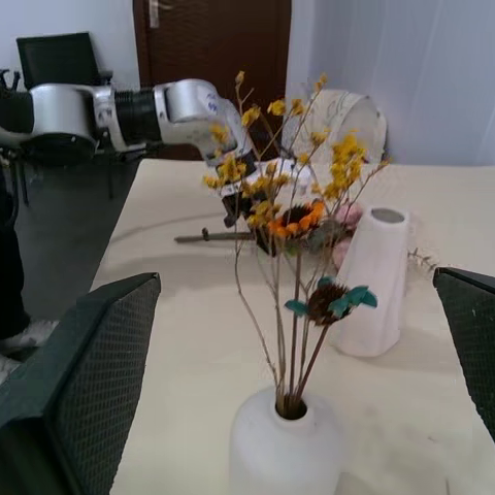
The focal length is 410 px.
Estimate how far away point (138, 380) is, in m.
0.09
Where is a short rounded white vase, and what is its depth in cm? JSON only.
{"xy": [279, 456], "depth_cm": 22.4}
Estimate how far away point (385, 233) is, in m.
0.34
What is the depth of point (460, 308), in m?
0.09
